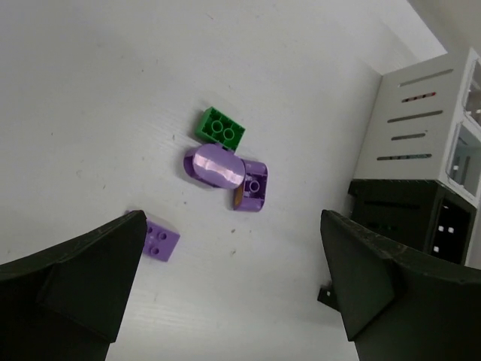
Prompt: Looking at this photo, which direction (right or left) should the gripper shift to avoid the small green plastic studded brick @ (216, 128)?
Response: right

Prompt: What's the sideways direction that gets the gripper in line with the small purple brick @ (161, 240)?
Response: left

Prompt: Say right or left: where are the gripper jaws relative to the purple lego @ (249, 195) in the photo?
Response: left

